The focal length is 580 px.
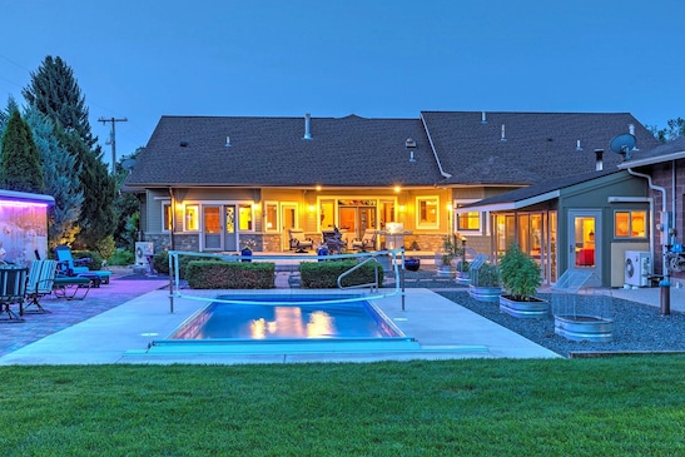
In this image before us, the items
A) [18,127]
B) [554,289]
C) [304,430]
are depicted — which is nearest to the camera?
[304,430]

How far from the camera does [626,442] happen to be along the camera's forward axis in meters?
3.90

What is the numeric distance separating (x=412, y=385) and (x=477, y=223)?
1608cm

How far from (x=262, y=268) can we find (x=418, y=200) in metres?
11.0

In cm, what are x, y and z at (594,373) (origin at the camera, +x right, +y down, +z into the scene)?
(240, 139, 568)

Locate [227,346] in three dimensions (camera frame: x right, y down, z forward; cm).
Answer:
(-139, 142, 701)

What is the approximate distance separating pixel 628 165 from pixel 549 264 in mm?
2998

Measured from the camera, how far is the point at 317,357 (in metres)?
6.55

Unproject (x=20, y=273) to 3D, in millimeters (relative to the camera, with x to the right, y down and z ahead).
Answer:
(-5266, 738, 9364)

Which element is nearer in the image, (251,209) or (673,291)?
(673,291)

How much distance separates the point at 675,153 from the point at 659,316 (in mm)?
4570

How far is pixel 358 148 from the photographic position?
24.8m

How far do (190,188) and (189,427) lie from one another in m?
18.7

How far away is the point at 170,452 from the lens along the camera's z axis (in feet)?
12.1

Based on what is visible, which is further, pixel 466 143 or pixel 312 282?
pixel 466 143

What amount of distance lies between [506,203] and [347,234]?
31.4 ft

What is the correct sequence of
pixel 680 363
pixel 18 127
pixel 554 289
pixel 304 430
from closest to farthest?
pixel 304 430
pixel 680 363
pixel 554 289
pixel 18 127

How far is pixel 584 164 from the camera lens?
78.1 ft

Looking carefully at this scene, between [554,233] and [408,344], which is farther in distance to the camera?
[554,233]

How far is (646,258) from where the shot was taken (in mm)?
13767

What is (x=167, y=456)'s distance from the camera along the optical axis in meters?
3.62

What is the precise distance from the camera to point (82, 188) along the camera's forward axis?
21.6 meters

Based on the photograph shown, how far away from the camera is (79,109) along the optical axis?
127 feet
